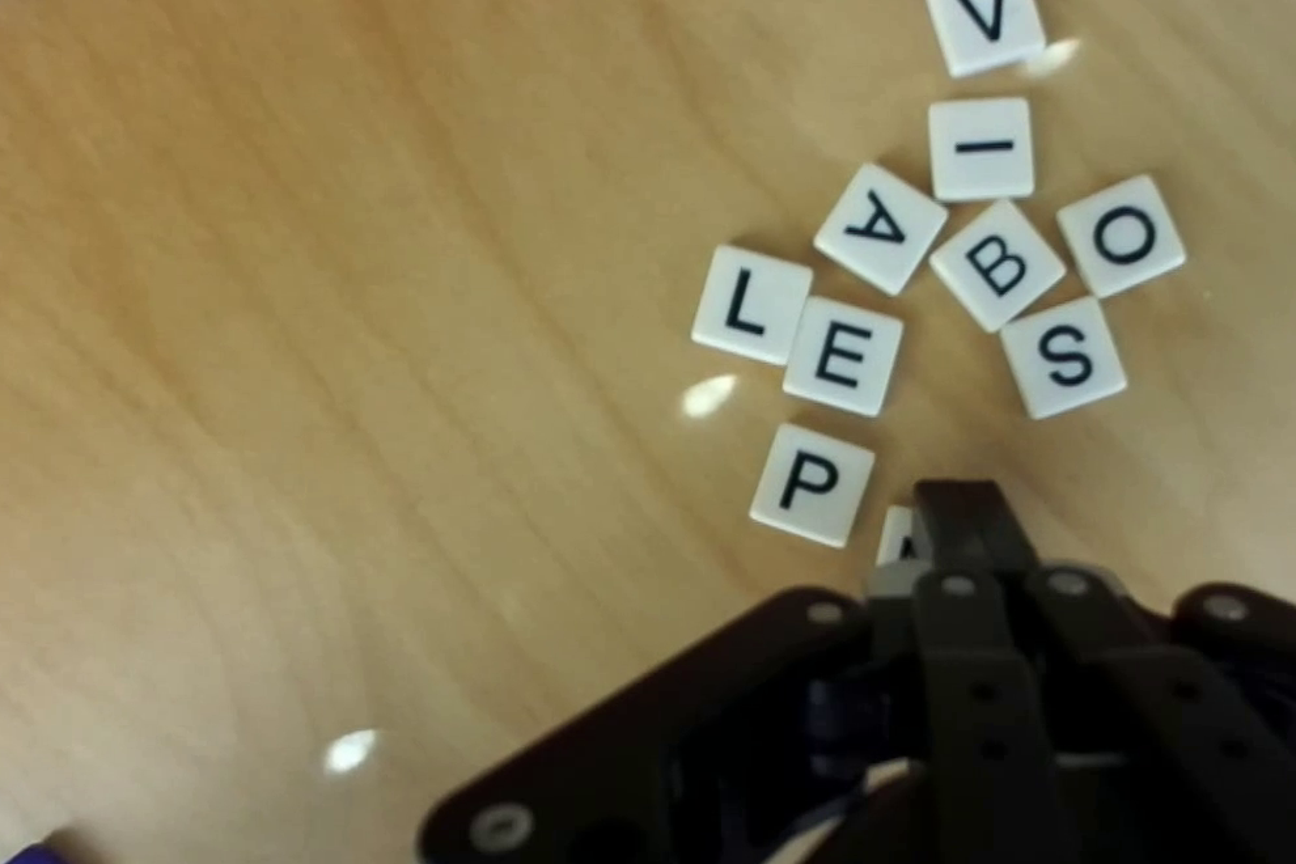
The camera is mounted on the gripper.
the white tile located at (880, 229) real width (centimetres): 2
